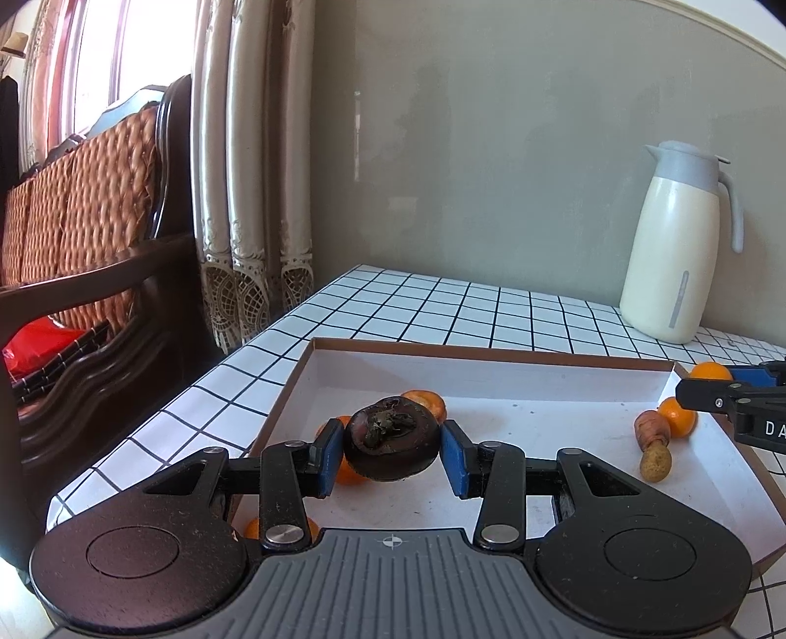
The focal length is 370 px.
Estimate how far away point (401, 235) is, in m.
0.61
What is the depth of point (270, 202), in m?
0.55
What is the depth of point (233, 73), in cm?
41.5
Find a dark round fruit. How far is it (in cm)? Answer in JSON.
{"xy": [391, 440], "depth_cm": 12.6}
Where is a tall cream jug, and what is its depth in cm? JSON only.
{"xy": [675, 245], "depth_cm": 35.9}
